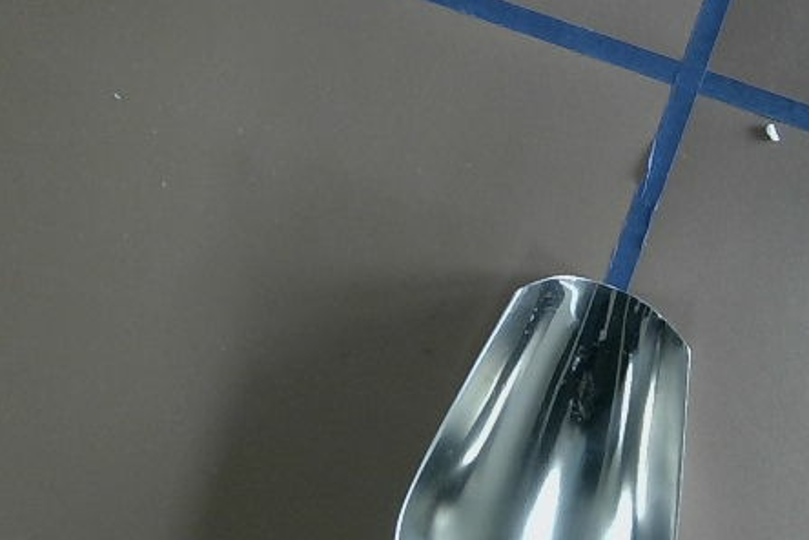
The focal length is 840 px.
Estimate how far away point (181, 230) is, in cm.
34.1
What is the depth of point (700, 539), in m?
0.337
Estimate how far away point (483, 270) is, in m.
0.339
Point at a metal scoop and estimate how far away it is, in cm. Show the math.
Pixel: (536, 526)
Edge pixels: (419, 468), (677, 500)
Span in the image = √((677 − 419)² + (500 − 468)²) = 260 px
True span ≈ 9.8 cm
Depth = focal length × true span ÷ span in the image = 840 × 9.8 ÷ 260 = 31.7 cm
